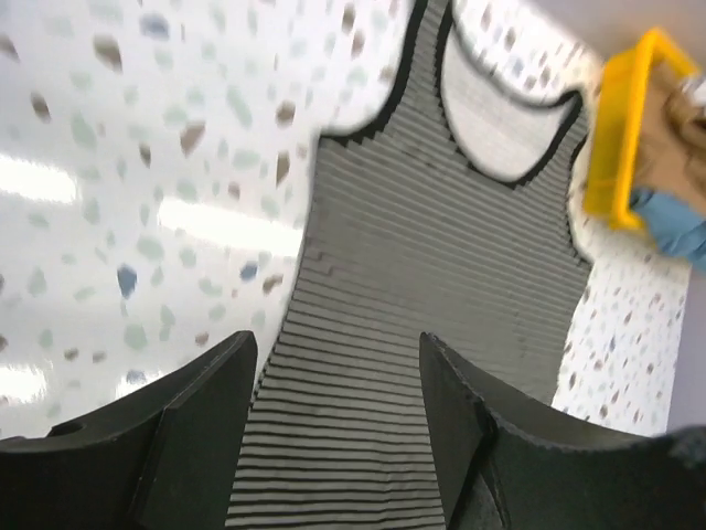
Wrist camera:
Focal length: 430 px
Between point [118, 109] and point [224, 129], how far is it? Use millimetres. 73
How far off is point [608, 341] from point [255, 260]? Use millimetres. 534
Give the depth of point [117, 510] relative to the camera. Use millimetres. 63
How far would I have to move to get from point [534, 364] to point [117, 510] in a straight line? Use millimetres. 546
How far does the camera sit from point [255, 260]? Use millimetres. 353
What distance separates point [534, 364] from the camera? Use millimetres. 538
